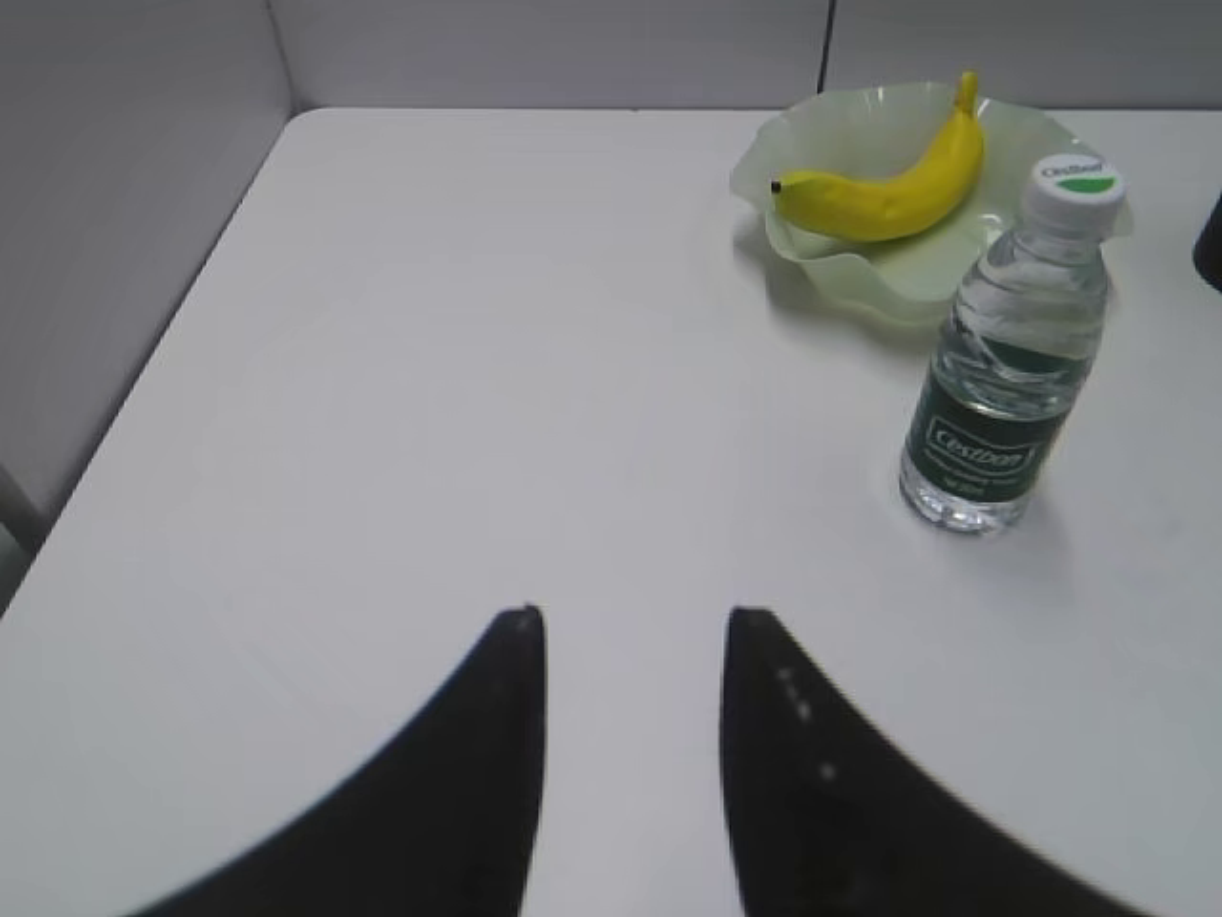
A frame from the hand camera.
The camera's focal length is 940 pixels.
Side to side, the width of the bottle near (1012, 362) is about 6 centimetres.
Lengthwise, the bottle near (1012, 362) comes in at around 17 centimetres.
